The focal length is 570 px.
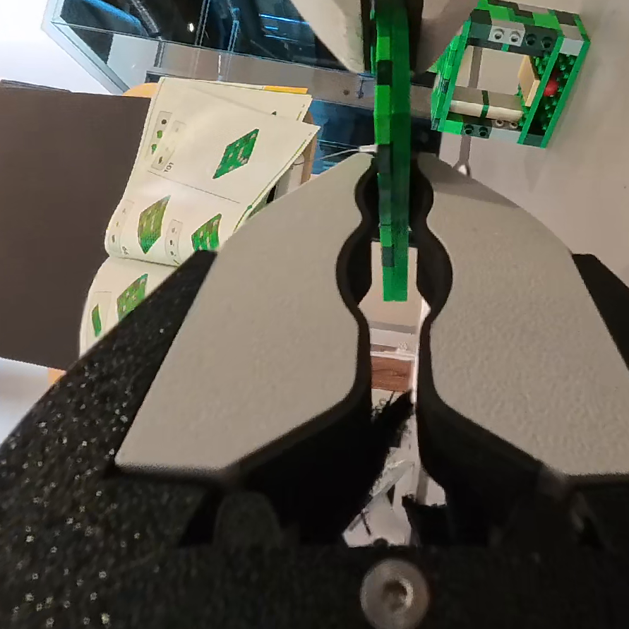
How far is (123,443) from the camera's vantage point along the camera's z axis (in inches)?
2.89

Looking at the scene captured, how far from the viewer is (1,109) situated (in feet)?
2.139

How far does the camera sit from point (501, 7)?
0.250 metres

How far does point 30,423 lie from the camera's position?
77mm

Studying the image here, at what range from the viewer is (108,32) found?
359.0cm

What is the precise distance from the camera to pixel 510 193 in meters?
0.346

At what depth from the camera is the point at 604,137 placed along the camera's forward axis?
0.703 feet

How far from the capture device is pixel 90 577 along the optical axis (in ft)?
0.208

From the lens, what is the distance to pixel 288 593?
0.184 feet
